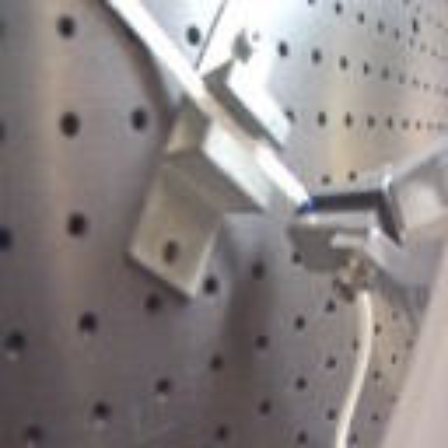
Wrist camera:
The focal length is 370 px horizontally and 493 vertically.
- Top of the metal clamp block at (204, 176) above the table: 2.9 cm.
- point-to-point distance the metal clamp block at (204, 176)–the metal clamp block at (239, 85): 2.5 cm.
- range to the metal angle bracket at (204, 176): 12.1 cm.
